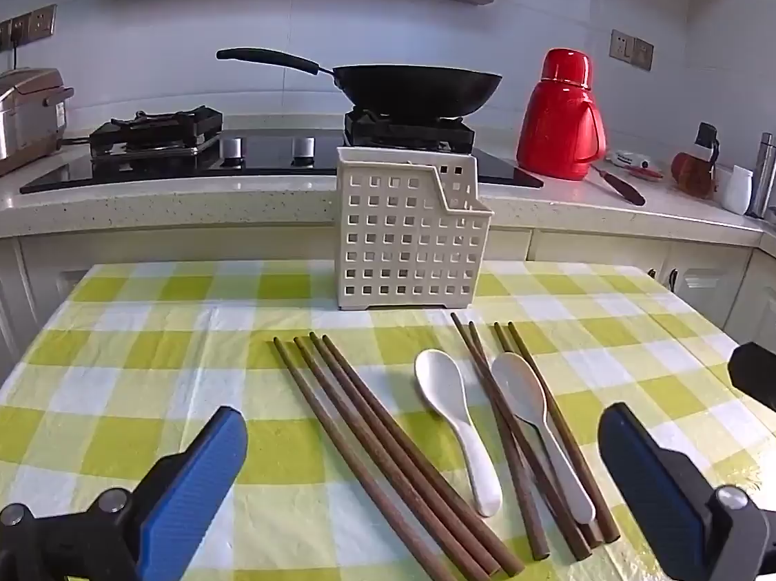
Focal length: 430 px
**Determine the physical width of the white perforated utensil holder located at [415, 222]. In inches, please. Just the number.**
5.6

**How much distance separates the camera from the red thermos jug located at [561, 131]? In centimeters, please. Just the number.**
67.6

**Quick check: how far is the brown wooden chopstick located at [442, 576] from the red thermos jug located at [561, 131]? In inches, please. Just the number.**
27.2

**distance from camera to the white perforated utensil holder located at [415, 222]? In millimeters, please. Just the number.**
388

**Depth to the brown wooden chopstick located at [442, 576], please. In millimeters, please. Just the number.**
182

